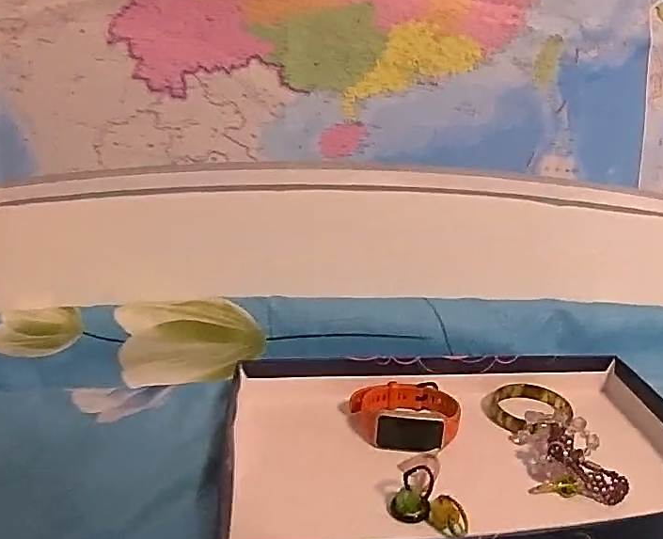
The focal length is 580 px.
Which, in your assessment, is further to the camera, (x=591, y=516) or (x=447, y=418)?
(x=447, y=418)

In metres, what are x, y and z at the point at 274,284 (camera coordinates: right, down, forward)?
(-0.048, 0.012, 0.484)

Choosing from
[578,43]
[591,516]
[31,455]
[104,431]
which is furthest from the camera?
[578,43]

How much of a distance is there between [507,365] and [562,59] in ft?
0.882

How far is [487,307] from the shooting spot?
1.618 ft

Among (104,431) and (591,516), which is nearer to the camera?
(591,516)

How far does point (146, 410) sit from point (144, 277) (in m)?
0.130

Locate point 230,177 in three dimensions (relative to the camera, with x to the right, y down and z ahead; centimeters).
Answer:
(-8.0, -7.6, 45.9)

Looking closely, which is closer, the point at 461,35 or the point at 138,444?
the point at 138,444

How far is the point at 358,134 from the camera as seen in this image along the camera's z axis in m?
0.459

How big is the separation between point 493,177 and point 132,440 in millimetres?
352

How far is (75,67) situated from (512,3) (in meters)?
0.356

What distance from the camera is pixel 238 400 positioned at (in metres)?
0.390

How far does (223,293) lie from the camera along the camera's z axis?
48.1 cm

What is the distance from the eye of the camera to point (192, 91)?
43.8cm

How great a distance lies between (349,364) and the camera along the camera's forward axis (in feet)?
1.330

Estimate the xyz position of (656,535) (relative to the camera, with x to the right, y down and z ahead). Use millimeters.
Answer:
(173, 131, 245)

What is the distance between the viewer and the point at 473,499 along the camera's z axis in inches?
11.75

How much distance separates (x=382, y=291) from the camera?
495 mm

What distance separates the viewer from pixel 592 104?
1.529 ft

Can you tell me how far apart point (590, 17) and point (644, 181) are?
0.161 m

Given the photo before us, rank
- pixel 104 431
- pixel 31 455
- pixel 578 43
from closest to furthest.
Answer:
pixel 31 455 < pixel 104 431 < pixel 578 43

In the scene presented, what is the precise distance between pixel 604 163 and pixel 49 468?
0.505 m
